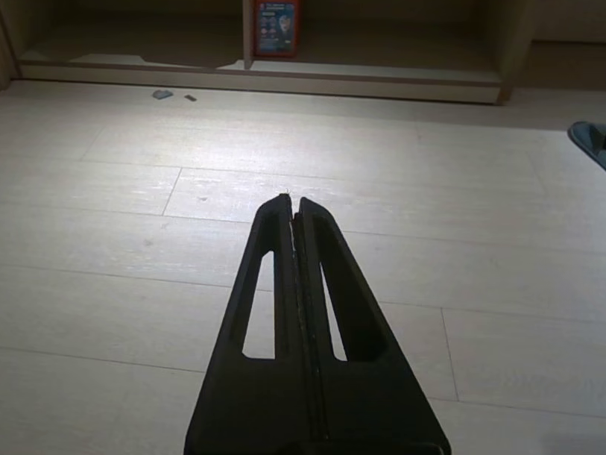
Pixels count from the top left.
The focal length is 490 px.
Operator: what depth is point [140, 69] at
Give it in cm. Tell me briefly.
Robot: In this image, the depth of point [140, 69] is roughly 154.7cm.
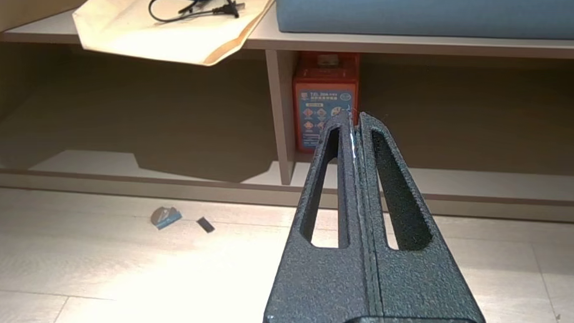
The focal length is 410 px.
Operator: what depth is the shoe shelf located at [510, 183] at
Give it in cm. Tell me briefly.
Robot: In this image, the depth of the shoe shelf located at [510, 183] is roughly 84.5cm.
